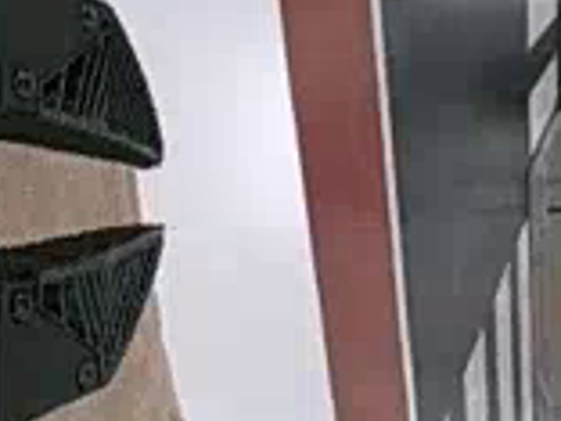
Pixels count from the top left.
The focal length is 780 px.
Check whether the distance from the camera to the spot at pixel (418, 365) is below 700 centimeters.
Yes
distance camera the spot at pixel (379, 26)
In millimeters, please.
3136 millimeters
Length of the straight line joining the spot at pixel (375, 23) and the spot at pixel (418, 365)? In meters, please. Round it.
1.69 meters
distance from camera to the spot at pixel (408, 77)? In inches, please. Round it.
137 inches
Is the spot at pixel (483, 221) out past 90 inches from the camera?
Yes
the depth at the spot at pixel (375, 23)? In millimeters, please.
3107 millimeters
